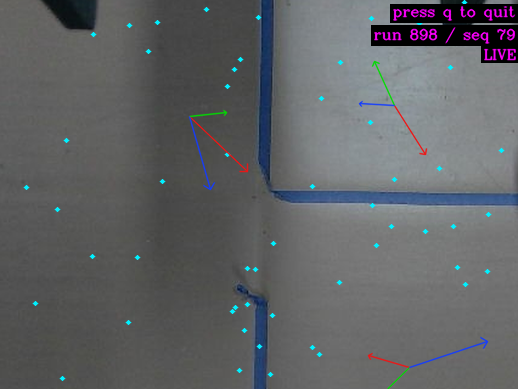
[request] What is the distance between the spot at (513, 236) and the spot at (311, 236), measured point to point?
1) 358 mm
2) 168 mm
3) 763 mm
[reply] 2) 168 mm
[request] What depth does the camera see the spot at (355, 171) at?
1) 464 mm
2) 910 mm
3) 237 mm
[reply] 1) 464 mm
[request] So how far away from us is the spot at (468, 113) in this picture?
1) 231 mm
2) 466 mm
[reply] 2) 466 mm
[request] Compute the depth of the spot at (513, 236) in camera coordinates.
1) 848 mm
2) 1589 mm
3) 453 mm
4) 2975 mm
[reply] 3) 453 mm
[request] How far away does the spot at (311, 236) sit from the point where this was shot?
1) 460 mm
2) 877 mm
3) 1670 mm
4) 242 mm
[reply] 1) 460 mm
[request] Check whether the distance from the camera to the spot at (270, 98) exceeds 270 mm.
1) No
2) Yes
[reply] 2) Yes
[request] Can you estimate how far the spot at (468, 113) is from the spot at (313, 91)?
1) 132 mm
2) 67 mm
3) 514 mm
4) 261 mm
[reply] 1) 132 mm
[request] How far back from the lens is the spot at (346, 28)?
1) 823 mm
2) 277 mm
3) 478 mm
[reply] 3) 478 mm
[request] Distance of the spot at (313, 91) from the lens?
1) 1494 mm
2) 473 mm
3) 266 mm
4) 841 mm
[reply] 2) 473 mm
